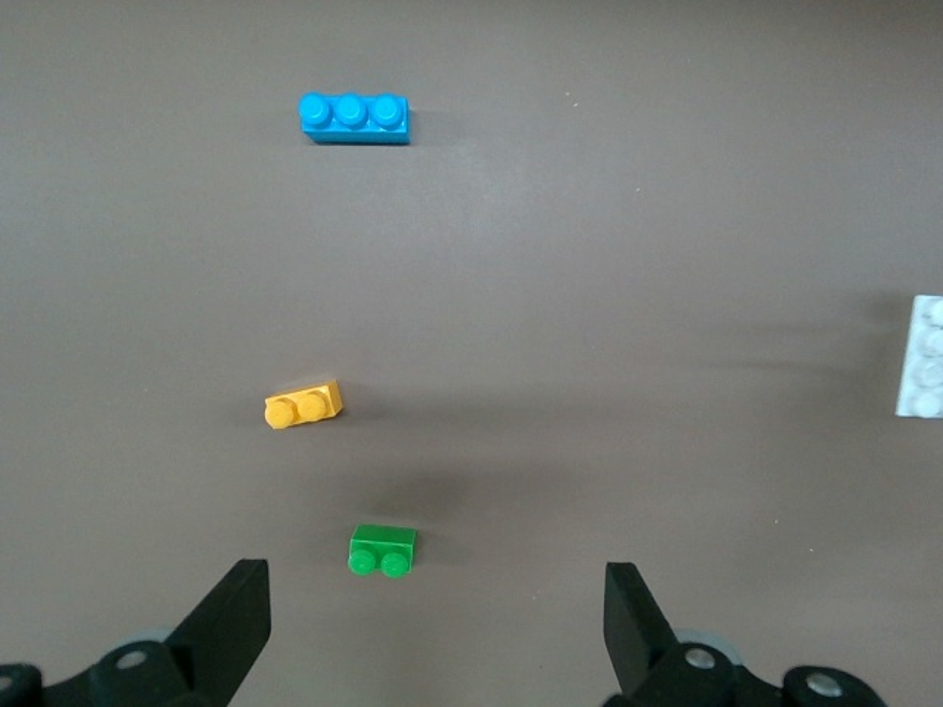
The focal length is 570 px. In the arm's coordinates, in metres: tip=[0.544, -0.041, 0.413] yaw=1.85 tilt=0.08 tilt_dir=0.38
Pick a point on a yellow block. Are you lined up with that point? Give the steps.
Yellow block: pixel (302, 404)
Going straight down, the gripper lands at: (462, 352)
Gap right in the picture ≈ -0.150 m
Gap up in the picture ≈ -0.037 m
Picture right, in the arm's axes = (cos(yaw), sin(yaw)) = (cos(1.85), sin(1.85)) = (-0.276, 0.961)
Picture up, in the arm's axes = (-sin(yaw), cos(yaw)) = (-0.961, -0.276)
Move = gap right × picture right + gap up × picture up = -0.150 × (-0.276, 0.961) + (-0.037) × (-0.961, -0.276) = (0.077, -0.134) m
Goal = tip + move = (0.544, -0.041) + (0.077, -0.134) = (0.621, -0.175) m
Distance to move = √(0.077² + (-0.134)²) = 0.155 m
Lined up (within 0.02 m)? 0.155 ≥ 0.02, so no
